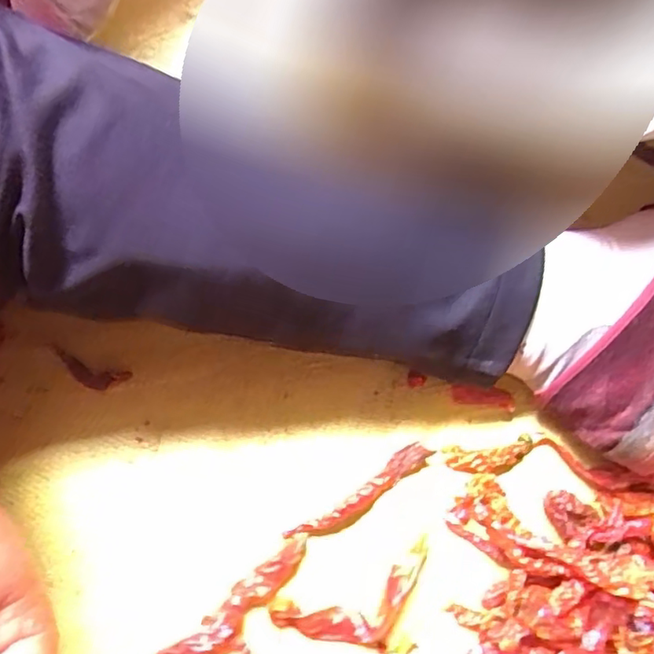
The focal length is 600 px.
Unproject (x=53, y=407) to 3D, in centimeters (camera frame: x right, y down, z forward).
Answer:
(-15.6, 4.6, 34.0)

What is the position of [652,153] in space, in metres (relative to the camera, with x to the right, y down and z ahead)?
(0.208, -0.111, 0.381)

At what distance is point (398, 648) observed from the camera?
1.051ft

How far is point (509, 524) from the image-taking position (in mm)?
321

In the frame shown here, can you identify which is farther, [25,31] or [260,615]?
[260,615]

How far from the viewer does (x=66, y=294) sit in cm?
26.4

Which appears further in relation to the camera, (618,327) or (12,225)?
(618,327)

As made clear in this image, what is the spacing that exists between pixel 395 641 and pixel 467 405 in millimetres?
134

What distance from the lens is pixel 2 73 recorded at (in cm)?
23.0

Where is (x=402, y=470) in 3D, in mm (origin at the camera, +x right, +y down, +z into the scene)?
(43, 81, 337)

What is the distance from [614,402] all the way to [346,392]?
0.14 m

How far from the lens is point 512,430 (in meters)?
0.34

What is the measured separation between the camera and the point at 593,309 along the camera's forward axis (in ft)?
1.00

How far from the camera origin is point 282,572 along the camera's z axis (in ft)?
1.04

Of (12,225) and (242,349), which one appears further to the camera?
(242,349)

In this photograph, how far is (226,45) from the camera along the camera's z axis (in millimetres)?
422

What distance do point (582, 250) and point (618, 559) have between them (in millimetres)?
165

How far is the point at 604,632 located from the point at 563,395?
118 mm

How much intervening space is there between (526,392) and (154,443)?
0.717 ft

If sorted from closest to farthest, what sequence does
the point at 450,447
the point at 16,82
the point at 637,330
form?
1. the point at 16,82
2. the point at 637,330
3. the point at 450,447

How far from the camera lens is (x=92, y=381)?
34.5 cm

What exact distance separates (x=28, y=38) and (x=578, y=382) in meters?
0.30

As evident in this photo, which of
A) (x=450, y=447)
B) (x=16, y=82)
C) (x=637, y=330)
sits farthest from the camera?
(x=450, y=447)
